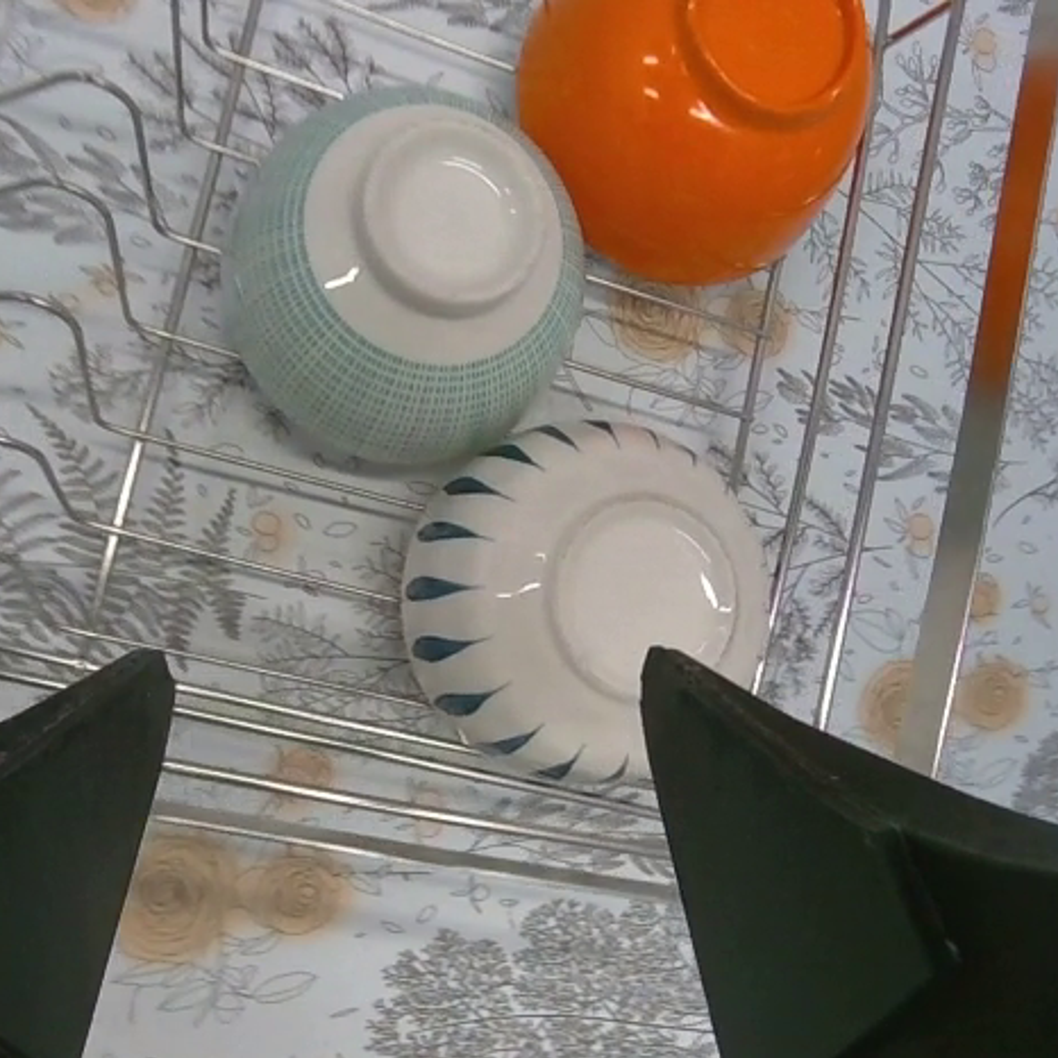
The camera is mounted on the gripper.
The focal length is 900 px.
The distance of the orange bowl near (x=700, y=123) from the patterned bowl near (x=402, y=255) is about 4 inches.
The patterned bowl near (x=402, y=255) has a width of 4 inches.
